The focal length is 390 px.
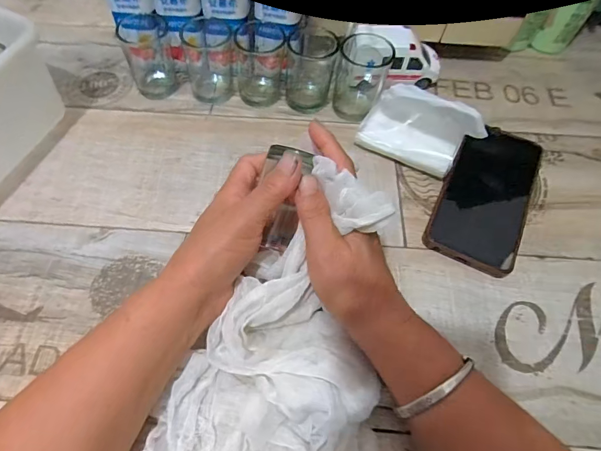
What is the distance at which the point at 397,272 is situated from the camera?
0.353 meters

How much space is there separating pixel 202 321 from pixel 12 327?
17.1 centimetres

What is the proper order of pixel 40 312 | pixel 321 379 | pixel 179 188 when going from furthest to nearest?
pixel 179 188, pixel 40 312, pixel 321 379

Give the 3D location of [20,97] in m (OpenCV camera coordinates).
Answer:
(-0.260, -0.119, 0.343)

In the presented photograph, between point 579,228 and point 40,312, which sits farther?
point 579,228

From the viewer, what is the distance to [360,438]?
27.7 cm

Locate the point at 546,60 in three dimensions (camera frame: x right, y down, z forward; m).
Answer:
(0.295, -0.199, 0.505)

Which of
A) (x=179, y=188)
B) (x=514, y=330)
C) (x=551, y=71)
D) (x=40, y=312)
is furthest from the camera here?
(x=551, y=71)

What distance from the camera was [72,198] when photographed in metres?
0.362

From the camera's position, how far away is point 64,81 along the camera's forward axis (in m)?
0.434

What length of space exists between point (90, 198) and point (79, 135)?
0.283ft

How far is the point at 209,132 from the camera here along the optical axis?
41.6cm

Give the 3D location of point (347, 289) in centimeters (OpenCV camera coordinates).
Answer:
(2.8, 4.0, 25.1)

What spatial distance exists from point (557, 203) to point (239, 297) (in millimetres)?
325

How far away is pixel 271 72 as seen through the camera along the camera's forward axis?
45.1 centimetres

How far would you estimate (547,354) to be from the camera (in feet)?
1.082

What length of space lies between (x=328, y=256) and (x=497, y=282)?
18.5 centimetres

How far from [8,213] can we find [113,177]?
0.102 meters

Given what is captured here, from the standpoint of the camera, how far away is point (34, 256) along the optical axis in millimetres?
329

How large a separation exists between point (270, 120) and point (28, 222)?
26.1cm

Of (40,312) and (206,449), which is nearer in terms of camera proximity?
(206,449)

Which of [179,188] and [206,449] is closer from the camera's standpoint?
[206,449]

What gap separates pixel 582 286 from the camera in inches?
14.22
